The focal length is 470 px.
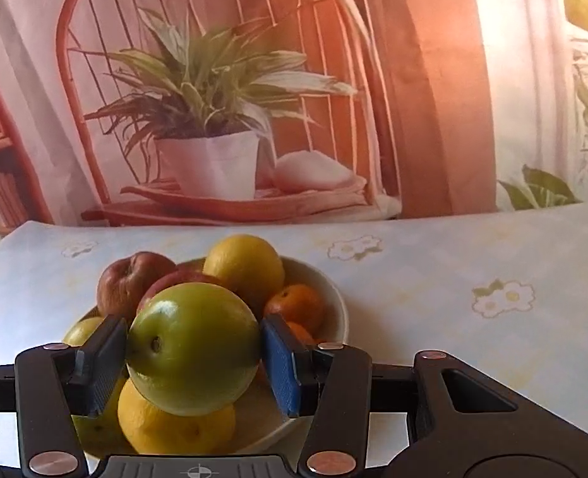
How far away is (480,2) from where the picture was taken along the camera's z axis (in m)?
0.379

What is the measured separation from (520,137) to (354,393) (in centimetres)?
44.1

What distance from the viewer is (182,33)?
1.535 feet

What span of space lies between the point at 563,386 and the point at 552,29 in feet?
1.075

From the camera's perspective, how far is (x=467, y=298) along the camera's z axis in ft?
0.983

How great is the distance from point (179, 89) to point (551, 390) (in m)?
0.467

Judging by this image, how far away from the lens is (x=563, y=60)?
15.06 inches

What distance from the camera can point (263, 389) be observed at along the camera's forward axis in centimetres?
26.1

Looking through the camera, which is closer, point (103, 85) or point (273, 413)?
point (273, 413)

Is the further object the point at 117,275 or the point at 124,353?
the point at 117,275

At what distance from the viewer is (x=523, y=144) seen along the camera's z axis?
44.3cm

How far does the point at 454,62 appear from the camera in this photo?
0.420m

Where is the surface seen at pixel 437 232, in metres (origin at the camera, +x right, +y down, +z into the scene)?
(0.119, -0.005, 0.378)

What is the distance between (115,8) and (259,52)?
18.2 centimetres

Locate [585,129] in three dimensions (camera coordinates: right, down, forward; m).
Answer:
(0.307, -0.104, 0.410)

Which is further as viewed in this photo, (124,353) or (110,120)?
(110,120)

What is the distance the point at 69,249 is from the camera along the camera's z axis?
1.613 feet
